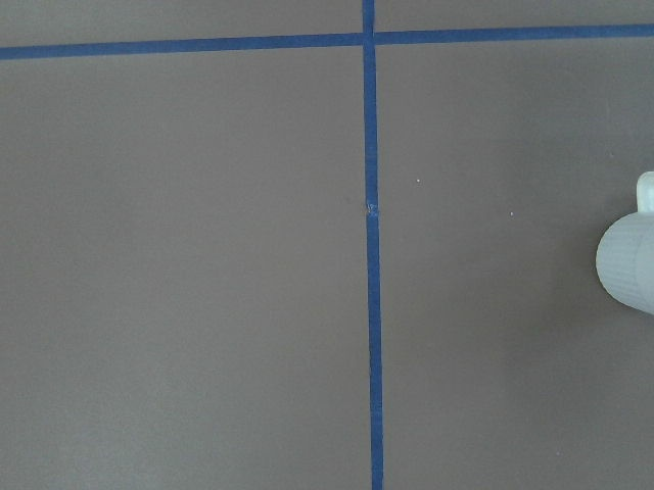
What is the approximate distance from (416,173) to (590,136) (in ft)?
0.46

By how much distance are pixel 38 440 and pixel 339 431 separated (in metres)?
0.25

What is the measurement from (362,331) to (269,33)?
9.85 inches

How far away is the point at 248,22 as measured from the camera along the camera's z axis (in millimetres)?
378

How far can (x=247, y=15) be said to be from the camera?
1.241 ft

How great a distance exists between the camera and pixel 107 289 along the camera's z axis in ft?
1.28

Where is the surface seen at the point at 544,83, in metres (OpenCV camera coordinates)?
(0.170, -0.130, 0.373)

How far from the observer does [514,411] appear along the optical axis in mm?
383

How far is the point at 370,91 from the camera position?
0.38 metres

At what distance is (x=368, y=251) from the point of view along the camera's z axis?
38.2cm

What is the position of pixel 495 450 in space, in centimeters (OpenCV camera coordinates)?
(13.6, 16.5, 38.5)

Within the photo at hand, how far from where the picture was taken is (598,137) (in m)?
0.37

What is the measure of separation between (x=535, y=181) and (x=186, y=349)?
1.024ft

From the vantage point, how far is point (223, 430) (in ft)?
1.28

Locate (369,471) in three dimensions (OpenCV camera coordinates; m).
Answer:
(0.034, 0.183, 0.388)

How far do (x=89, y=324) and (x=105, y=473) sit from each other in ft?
0.41

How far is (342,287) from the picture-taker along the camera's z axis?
1.259 ft

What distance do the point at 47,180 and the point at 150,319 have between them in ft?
0.46
